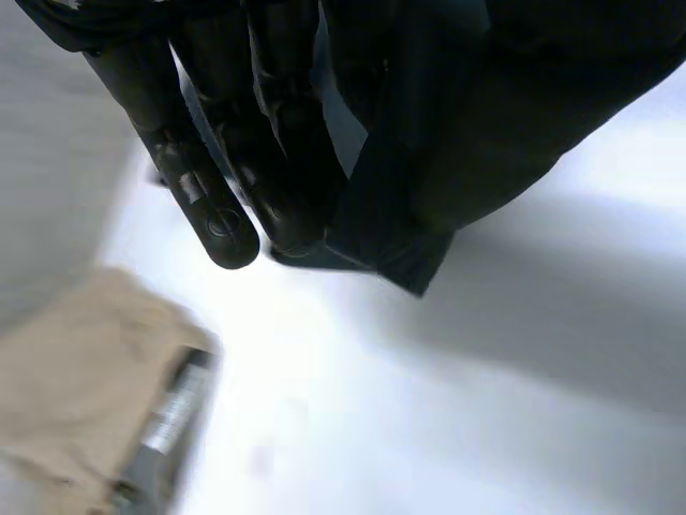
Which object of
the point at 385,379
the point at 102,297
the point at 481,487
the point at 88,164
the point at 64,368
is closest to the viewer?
the point at 481,487

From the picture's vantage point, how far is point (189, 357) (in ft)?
1.182

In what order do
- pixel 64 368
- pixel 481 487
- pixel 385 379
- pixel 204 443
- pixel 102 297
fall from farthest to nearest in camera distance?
1. pixel 102 297
2. pixel 64 368
3. pixel 204 443
4. pixel 385 379
5. pixel 481 487

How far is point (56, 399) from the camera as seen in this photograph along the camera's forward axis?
0.398 m

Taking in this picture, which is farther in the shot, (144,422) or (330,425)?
(144,422)

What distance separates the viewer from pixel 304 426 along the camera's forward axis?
26.9cm

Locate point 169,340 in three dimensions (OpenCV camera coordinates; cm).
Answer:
(-15.0, 6.9, 36.2)

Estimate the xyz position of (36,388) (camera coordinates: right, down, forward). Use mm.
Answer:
(-305, 127, 414)

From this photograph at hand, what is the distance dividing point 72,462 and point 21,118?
0.538 meters

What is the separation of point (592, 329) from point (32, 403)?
0.476m

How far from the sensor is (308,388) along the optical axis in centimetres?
27.6

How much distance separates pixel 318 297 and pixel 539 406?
0.155 metres

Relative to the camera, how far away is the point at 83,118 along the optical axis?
679mm

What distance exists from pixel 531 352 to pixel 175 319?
32.3 centimetres

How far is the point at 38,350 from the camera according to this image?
0.450m

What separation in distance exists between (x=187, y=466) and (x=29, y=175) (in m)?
0.562

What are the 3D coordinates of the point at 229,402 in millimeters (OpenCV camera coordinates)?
(-89, 111, 328)

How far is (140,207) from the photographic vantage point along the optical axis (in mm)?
591

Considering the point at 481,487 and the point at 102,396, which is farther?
the point at 102,396

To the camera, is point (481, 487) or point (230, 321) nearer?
point (481, 487)

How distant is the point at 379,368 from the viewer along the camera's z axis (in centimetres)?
24.2

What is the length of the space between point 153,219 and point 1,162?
0.932 feet

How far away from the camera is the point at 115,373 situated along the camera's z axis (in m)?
0.387
